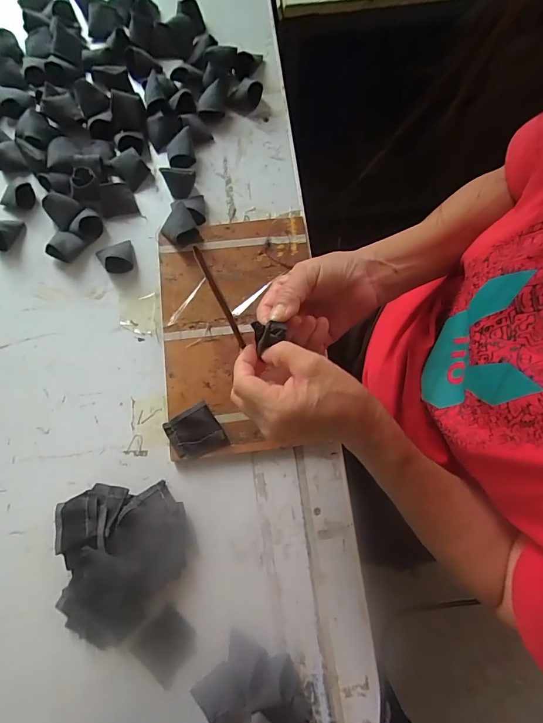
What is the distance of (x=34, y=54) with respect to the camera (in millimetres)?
518

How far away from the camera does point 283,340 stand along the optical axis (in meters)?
0.301

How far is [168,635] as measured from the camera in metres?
0.382

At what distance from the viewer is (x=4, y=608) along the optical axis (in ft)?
1.295

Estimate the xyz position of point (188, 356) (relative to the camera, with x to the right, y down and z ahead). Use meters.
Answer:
(-0.094, -0.006, 0.437)

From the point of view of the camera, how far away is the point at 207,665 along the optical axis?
0.379 m

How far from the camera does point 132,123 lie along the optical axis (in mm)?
491

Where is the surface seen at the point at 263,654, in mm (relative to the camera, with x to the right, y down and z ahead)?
(-8, 290, 382)

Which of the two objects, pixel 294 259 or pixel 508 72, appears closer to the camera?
pixel 294 259

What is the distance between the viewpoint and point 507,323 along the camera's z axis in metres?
0.264

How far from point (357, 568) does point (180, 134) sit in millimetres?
538

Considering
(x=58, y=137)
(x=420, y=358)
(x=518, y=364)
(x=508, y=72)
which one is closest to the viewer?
(x=518, y=364)

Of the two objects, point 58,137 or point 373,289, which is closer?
point 373,289

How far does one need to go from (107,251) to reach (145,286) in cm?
6.1

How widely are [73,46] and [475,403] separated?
637mm

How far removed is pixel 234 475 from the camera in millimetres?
415

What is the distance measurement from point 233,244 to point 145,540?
340mm

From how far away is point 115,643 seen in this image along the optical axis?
0.382 meters

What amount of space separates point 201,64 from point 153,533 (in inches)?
22.33

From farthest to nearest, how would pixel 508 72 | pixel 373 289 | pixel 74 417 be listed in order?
pixel 508 72 > pixel 74 417 > pixel 373 289

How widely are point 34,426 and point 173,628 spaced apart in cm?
26.1

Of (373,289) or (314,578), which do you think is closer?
(373,289)

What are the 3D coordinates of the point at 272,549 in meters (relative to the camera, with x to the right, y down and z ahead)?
(0.001, 0.197, 0.407)
